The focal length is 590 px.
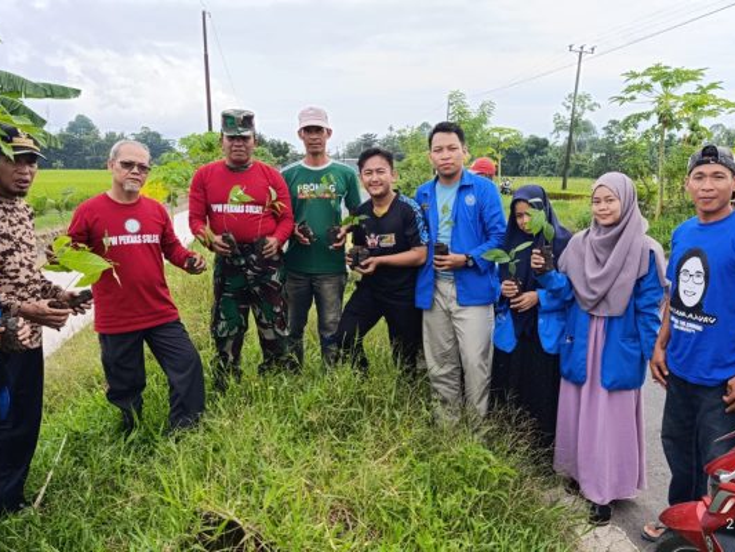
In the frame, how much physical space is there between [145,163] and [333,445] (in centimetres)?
191

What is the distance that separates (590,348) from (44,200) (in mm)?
3522

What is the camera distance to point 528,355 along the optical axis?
11.4 ft

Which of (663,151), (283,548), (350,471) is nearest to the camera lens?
(283,548)

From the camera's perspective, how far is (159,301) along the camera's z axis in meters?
3.48

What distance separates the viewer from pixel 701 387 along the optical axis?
8.70ft

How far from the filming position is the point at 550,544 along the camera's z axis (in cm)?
264

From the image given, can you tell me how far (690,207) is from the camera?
40.3ft

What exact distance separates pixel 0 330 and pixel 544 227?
8.72 ft

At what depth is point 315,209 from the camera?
159 inches

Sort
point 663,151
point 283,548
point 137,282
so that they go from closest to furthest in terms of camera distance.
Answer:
point 283,548, point 137,282, point 663,151

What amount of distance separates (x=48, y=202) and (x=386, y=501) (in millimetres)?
2655

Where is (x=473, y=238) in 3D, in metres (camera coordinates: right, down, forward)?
(0.65, -0.23, 3.58)

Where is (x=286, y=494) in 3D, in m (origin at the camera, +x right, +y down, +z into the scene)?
(-0.36, 0.97, 2.65)

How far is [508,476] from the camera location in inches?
117

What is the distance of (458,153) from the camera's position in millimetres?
3532

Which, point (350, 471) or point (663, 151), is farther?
point (663, 151)

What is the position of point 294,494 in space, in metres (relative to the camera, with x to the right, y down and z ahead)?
(-0.32, 0.97, 2.64)

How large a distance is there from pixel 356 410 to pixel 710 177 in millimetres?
2211

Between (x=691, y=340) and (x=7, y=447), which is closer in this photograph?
(x=691, y=340)

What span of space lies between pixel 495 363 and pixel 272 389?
1.41m

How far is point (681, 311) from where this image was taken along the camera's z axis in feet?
8.88

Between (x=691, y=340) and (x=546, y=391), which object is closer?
(x=691, y=340)
